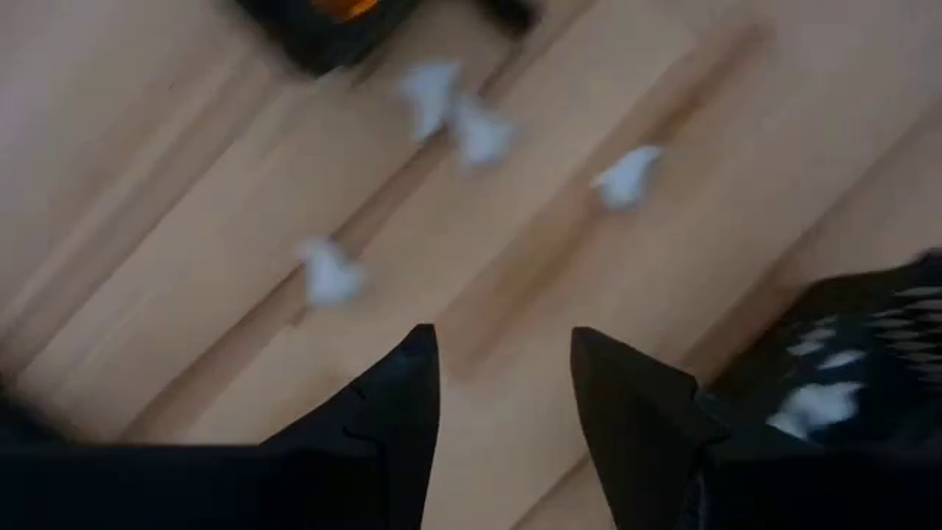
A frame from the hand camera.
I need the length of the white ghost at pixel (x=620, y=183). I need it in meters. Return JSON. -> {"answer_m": 0.032}
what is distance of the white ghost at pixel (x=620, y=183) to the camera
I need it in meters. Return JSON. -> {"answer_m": 0.194}
